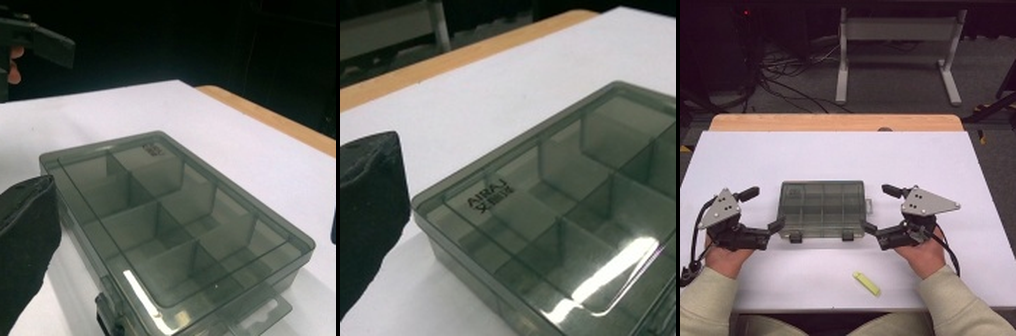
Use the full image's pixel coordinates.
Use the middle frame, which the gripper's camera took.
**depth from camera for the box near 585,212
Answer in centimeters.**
21.4

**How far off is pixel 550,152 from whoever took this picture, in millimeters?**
256

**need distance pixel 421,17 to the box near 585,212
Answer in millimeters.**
1740

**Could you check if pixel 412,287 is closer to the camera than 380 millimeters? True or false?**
True

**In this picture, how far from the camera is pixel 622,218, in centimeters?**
23.1

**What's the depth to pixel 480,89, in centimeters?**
41.2

